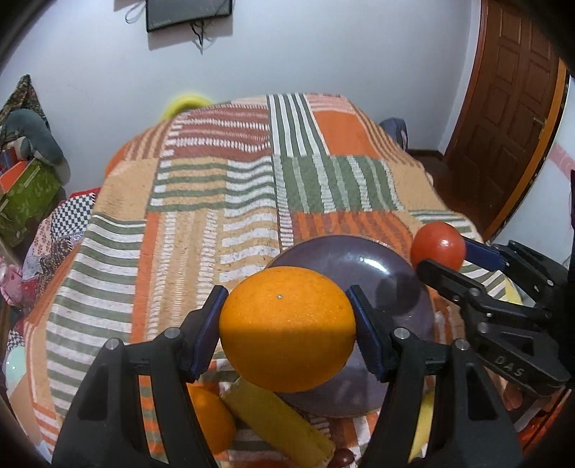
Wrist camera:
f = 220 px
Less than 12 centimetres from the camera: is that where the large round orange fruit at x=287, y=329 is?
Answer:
yep
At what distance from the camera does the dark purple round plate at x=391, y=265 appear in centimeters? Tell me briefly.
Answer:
Approximately 22.7 centimetres.
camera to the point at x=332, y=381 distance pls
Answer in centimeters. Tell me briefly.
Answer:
Close to 16.5 centimetres.
